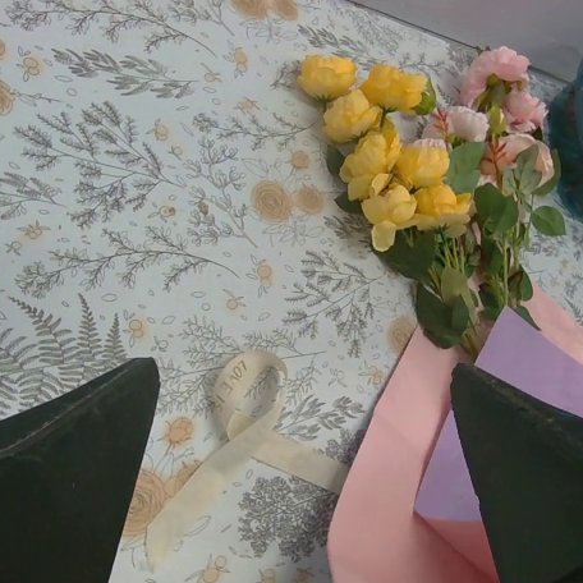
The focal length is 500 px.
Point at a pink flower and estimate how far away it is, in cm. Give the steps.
Location: (503, 63)
Edge pixels: (460, 86), (527, 58)
Size in pixels = √((527 − 460)² + (86 − 58)²) = 73 px
True size ≈ 7.7 cm
Distance from the camera = focal length × true size ÷ size in pixels = 500 × 7.7 ÷ 73 = 52.7 cm
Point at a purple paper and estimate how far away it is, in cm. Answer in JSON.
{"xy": [519, 357], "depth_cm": 53.2}
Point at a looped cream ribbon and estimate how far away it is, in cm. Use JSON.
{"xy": [253, 437], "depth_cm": 38.1}
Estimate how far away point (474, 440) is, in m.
0.128
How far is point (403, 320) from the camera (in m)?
0.496
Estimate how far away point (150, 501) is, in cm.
34.9
